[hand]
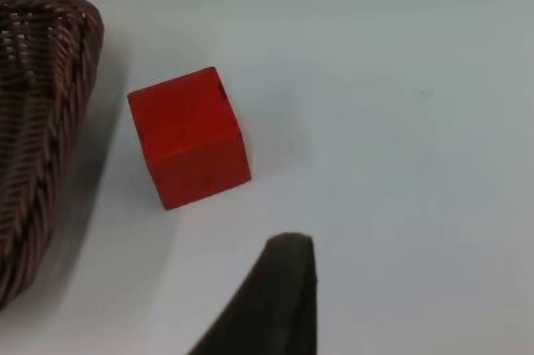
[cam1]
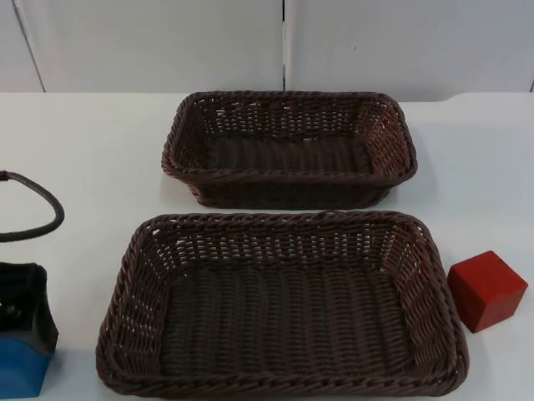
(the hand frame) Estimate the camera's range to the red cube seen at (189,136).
roughly 16.2 inches
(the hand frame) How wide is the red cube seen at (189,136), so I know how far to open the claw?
roughly 1.9 inches
